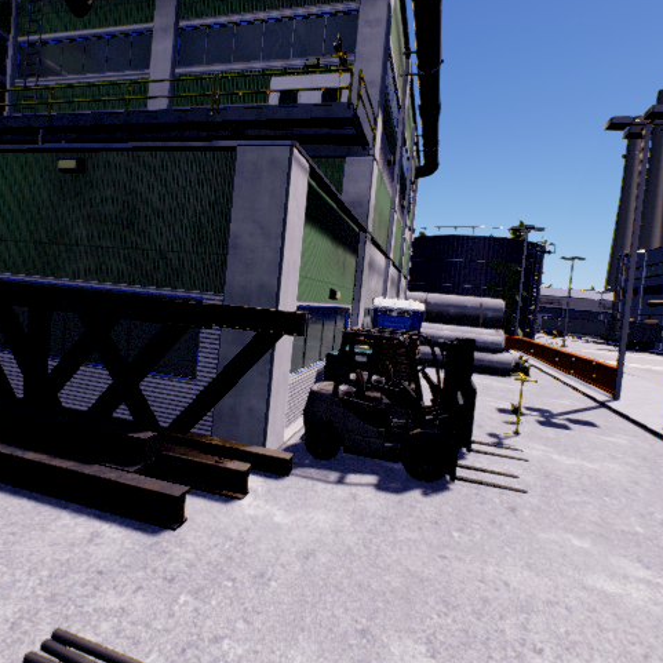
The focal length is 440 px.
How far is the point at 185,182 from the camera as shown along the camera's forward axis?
744cm

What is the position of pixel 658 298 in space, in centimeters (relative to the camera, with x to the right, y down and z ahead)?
(4728, -505, 6797)

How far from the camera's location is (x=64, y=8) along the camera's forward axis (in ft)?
56.0

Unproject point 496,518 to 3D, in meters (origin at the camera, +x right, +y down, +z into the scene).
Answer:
(2.18, 2.48, 6.20)

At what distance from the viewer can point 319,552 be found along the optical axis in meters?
4.85

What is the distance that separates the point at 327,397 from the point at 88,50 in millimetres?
18762

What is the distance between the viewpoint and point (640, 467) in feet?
30.4

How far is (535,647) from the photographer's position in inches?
154

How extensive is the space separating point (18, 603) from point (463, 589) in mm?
3986

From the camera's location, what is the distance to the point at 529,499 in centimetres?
700

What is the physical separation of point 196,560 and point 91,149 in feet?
23.6

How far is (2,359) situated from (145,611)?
7309 millimetres

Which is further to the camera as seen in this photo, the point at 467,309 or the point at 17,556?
the point at 467,309

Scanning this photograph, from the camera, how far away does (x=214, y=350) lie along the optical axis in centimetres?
746

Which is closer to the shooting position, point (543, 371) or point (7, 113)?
point (7, 113)

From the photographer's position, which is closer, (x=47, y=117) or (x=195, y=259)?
(x=195, y=259)

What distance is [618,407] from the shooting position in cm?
1510

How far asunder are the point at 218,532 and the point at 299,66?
15.3 metres

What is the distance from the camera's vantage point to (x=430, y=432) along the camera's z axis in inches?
283

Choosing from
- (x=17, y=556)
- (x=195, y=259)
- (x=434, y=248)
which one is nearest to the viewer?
(x=17, y=556)

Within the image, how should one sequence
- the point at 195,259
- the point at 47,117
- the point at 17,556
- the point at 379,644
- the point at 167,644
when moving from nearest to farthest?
the point at 167,644 → the point at 379,644 → the point at 17,556 → the point at 195,259 → the point at 47,117

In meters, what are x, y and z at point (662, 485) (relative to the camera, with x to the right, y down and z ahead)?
(5.77, 2.68, 8.36)

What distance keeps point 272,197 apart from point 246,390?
314 centimetres
